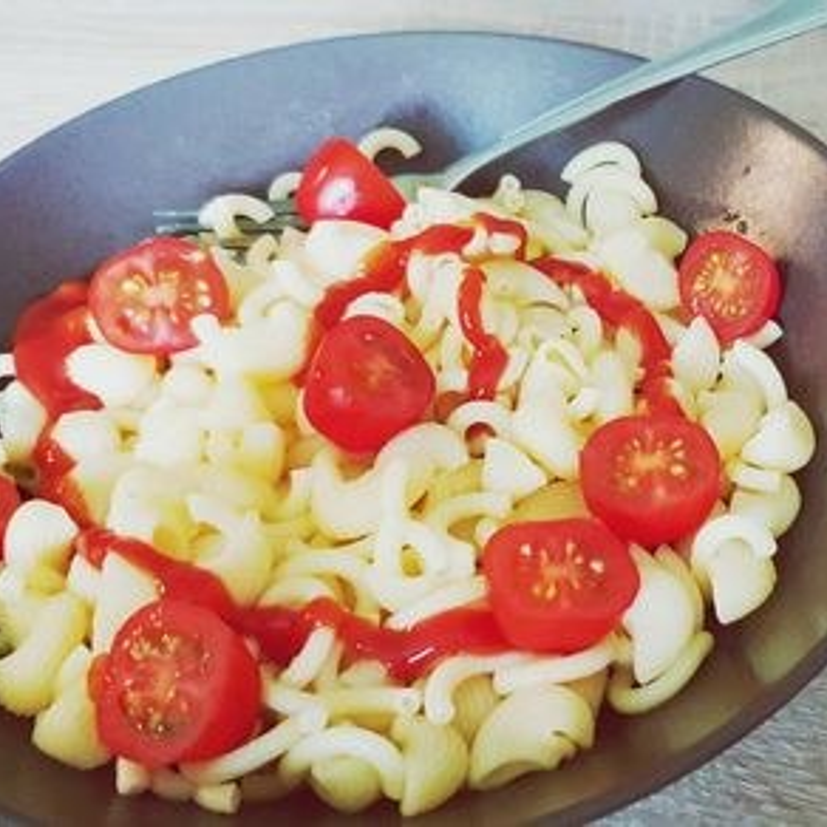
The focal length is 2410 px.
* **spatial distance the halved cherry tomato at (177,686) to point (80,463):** 0.073 metres.
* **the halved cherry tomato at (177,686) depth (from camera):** 0.418 metres.
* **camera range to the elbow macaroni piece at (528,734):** 0.422 metres.
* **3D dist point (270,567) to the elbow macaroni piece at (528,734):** 0.064 metres.
